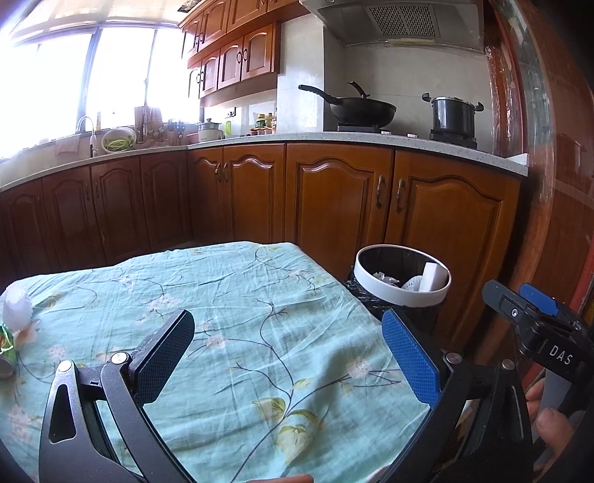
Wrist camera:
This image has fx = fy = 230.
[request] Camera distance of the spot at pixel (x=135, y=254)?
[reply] About 134.2 centimeters.
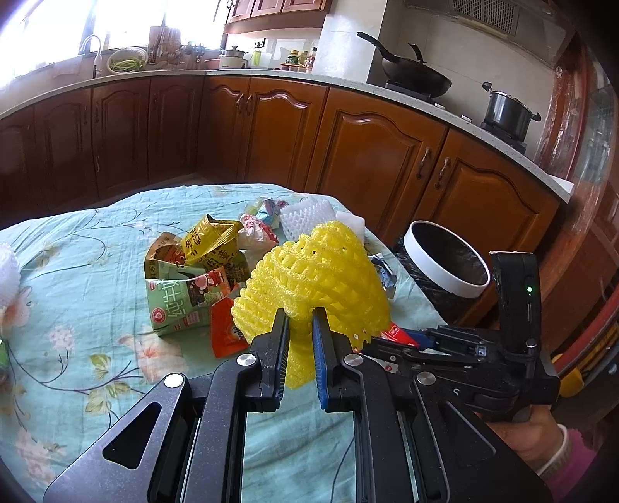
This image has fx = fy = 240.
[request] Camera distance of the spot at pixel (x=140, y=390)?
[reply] About 14.5 centimeters.
